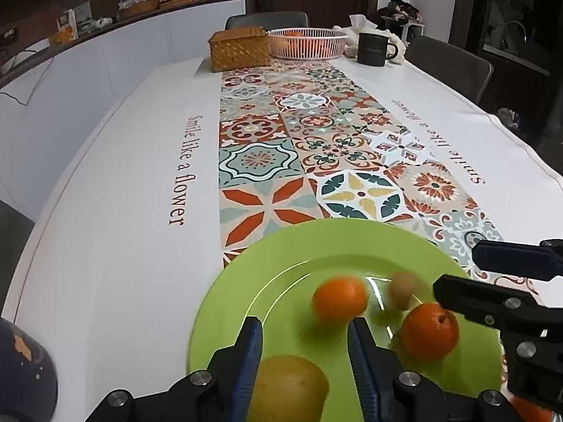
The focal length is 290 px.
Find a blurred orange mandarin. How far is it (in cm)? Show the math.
Location: (339, 301)
Endpoints: (314, 313), (366, 286)
Size in pixels = sqrt((366 - 314)^2 + (313 - 286)^2) = 59 px
Actual size ≈ 3.8 cm
Depth = focal length * actual size / size in pixels = 290 * 3.8 / 59 = 18.7 cm
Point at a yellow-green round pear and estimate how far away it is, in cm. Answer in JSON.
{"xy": [287, 395], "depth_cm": 12.9}
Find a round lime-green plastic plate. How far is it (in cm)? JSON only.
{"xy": [234, 309], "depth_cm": 19.4}
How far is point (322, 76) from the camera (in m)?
0.574
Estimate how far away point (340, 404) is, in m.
0.165
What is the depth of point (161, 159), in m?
0.349
